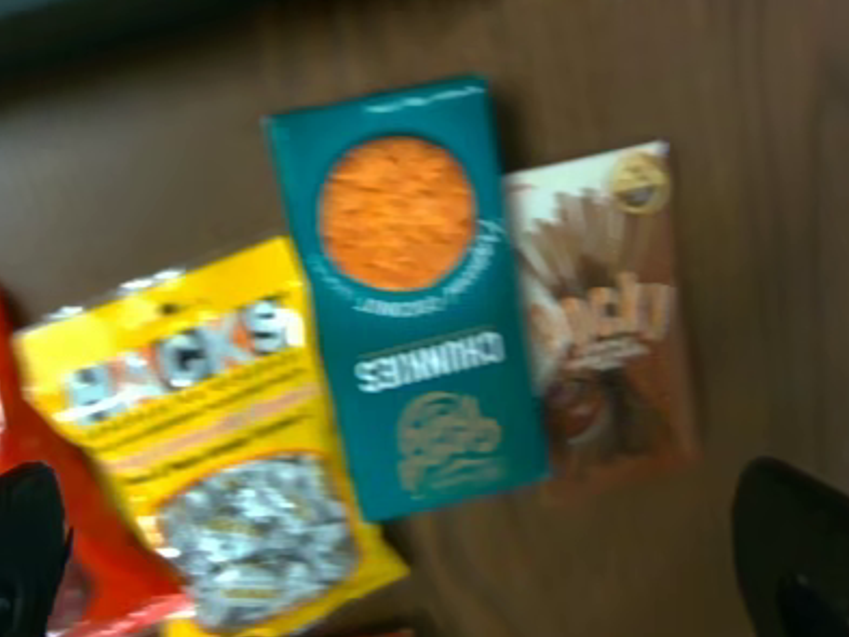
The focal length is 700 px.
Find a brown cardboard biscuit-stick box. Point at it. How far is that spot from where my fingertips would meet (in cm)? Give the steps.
Where the fingertips would meet: at (385, 515), depth: about 9.5 cm
Brown cardboard biscuit-stick box: at (610, 314), depth: about 29.9 cm
Ahead = object depth - fingertip depth = 29.9 - 9.5 = 20.4 cm
Right of the fingertips: about 9.6 cm
Down from the fingertips: about -1.1 cm
Straight-line distance = sqrt(ahead^2 + right^2 + down^2) = sqrt(20.4^2 + 9.6^2 + (-1.1)^2) = 22.6 cm
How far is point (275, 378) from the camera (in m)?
0.277
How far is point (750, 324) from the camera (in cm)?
33.8
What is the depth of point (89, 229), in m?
0.277
